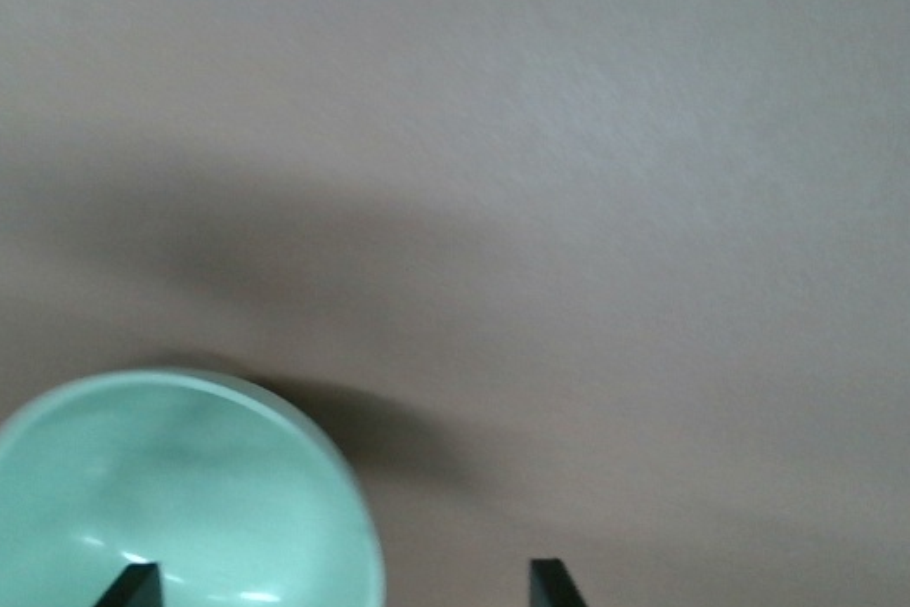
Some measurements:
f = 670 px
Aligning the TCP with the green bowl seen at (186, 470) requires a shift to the left.
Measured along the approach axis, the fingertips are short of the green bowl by 8.8 cm.
